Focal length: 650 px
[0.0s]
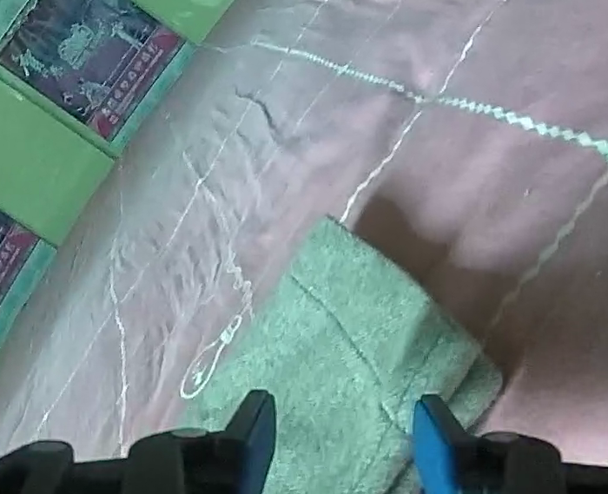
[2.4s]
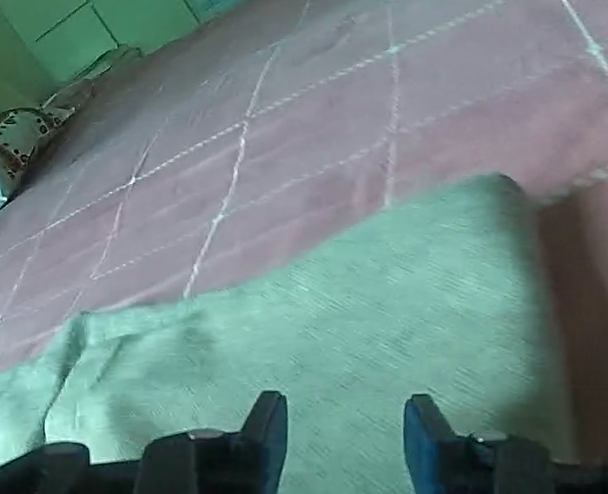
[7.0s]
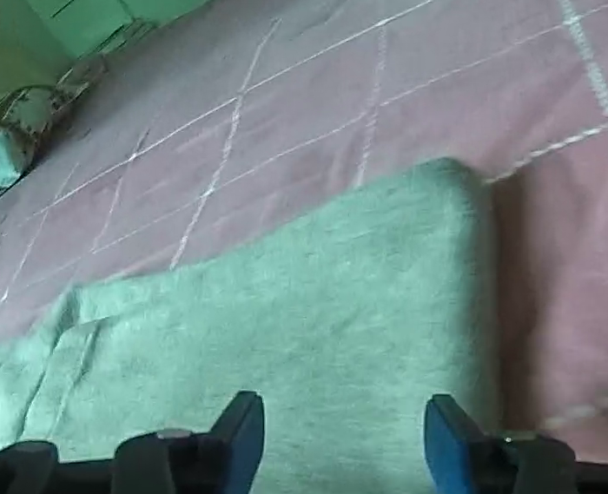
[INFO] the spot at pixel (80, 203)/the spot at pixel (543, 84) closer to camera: spot at pixel (543, 84)
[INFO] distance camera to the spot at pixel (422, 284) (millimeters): 226
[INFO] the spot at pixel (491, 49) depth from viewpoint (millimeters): 409
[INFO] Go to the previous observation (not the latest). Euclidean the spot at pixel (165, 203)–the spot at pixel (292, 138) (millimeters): 140
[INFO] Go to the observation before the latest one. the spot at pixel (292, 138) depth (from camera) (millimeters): 549
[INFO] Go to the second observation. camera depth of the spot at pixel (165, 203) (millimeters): 600
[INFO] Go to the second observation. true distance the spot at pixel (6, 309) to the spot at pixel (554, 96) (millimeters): 580
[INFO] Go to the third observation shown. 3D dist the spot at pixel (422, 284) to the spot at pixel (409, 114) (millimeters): 209
